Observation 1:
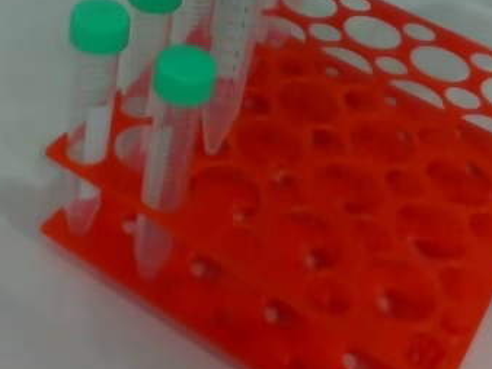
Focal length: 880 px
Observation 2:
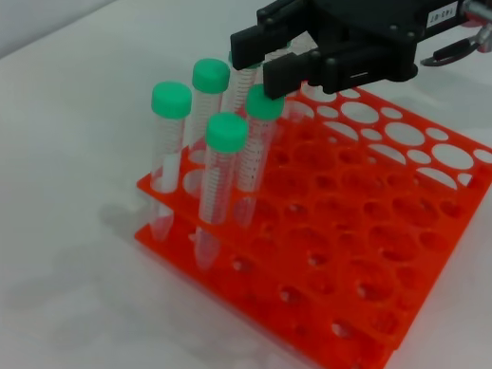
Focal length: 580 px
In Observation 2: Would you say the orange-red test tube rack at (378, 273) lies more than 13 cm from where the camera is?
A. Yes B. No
A.
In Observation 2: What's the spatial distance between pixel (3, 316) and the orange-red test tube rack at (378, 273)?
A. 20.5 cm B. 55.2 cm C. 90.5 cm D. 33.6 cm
A.
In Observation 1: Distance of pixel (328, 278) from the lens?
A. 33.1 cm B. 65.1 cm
A.
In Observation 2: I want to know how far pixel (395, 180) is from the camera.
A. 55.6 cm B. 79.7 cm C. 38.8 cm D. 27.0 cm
C.
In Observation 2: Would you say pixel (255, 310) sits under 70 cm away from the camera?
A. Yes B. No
A.
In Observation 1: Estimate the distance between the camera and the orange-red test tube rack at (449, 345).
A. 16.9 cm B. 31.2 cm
B.
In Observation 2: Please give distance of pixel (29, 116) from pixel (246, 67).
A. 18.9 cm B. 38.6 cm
A.
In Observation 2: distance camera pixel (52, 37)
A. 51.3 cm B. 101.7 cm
A.
